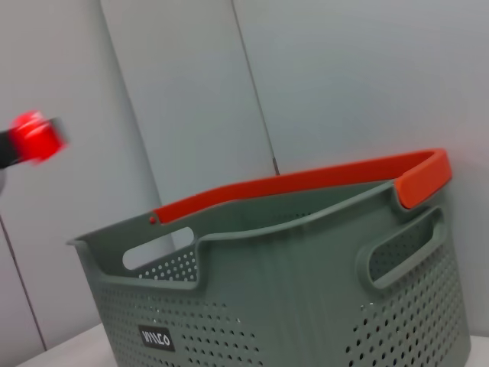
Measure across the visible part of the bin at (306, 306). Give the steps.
True size ≈ 36.0 cm
Opposite edges: (95, 300), (455, 257)
Size in the image = √((455 − 95)² + (300 − 257)²) = 363 px
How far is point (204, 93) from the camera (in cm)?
68.4
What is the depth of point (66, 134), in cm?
85.4
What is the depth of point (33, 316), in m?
0.808
